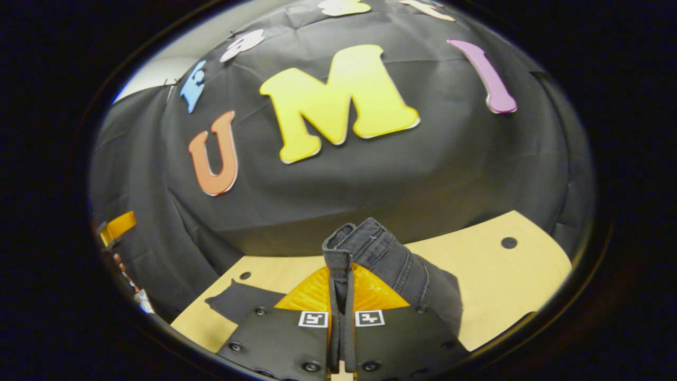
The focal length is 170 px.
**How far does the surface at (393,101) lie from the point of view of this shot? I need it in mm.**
313 millimeters

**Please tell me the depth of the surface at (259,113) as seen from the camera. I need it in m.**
0.387 meters

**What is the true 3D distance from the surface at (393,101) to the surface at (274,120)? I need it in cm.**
30.5 centimeters

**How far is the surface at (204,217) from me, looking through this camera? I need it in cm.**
57.5 centimeters

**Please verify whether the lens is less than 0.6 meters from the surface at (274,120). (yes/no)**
yes

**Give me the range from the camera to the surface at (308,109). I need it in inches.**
14.1 inches

